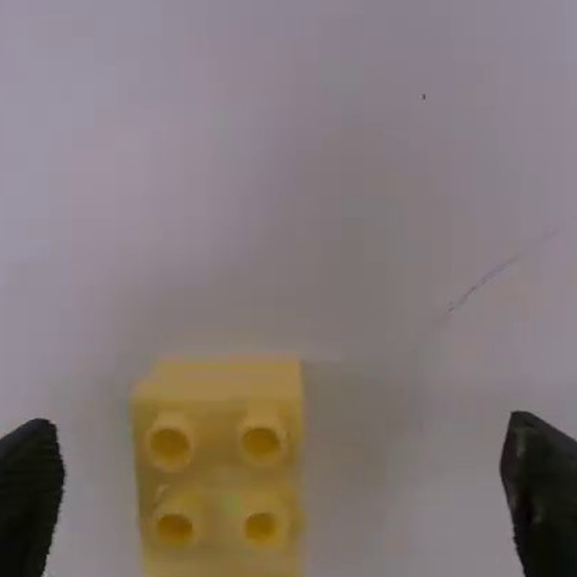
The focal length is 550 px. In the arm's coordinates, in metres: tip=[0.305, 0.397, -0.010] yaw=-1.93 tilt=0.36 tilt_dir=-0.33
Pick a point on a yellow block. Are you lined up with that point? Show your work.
Yellow block: at (221, 458)
Where the gripper would land: (279, 448)
Error right in the picture ≈ -0.009 m
Error up in the picture ≈ 0.000 m
Picture right, in the arm's axes = (cos(yaw), sin(yaw)) = (cos(-1.93), sin(-1.93)) = (-0.352, -0.936)
Picture up, in the arm's axes = (-sin(yaw), cos(yaw)) = (0.936, -0.352)
Move = error right × picture right + error up × picture up = -0.009 × (-0.352, -0.936) + 0.000 × (0.936, -0.352) = (0.003, 0.008) m
New position = tip + move = (0.305, 0.397) + (0.003, 0.008) = (0.308, 0.405) m
Distance to move = √(0.003² + 0.008²) = 0.009 m
Lined up (within 0.02 m)? 0.009 < 0.02, so yes
